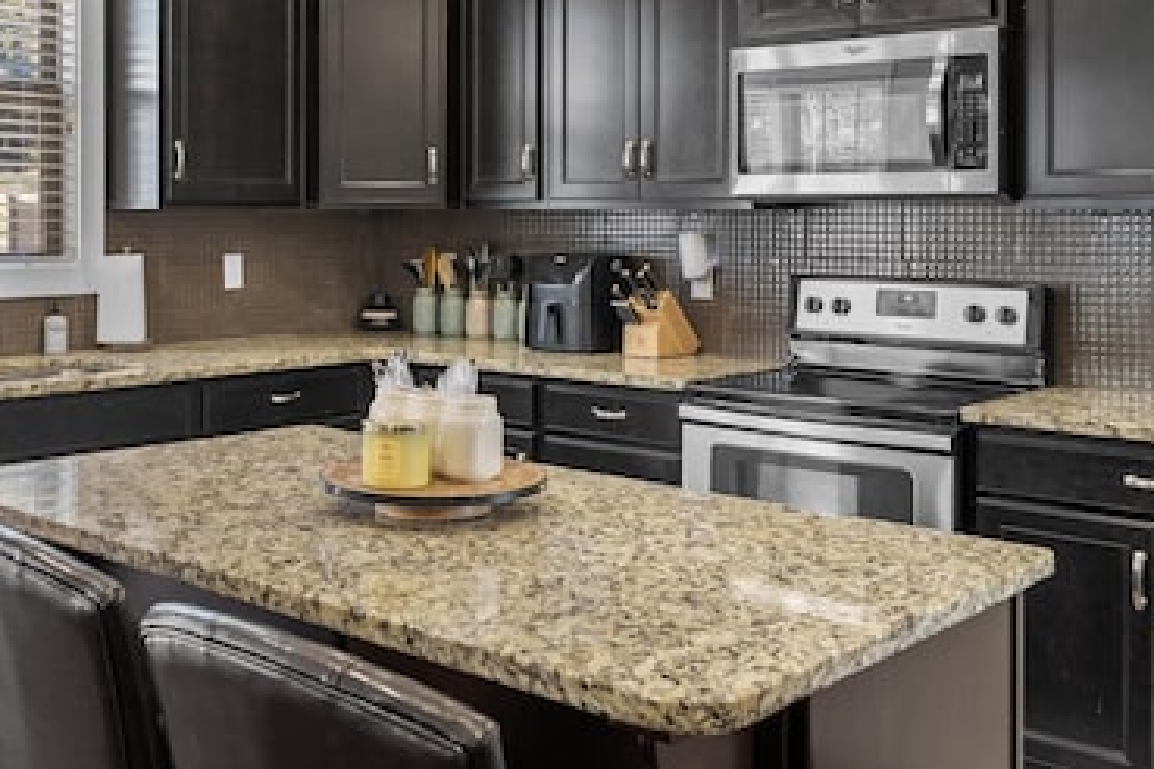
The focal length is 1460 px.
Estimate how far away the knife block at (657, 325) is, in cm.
443.0
